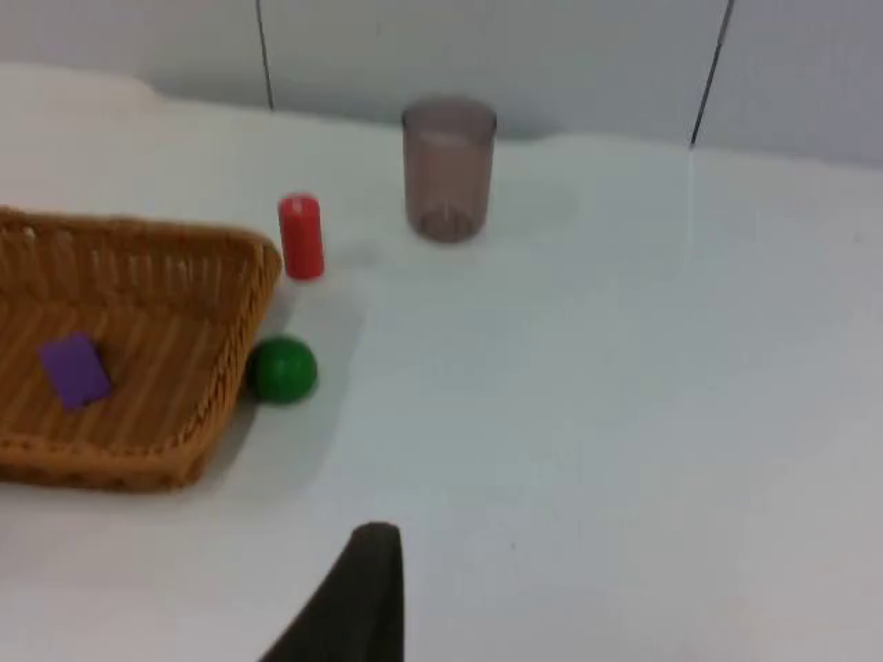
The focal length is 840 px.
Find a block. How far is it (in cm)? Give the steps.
Location: (72, 371)
Endpoints: (62, 338), (88, 403)
Size in the image = sqrt((88 - 62)^2 + (403 - 338)^2) = 70 px
Real size: about 4.3 cm
Distance from the camera = focal length * real size / size in the image = 840 * 4.3 / 70 = 51.6 cm
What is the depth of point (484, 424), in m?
0.524
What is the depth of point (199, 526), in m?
0.466
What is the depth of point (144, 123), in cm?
78.5
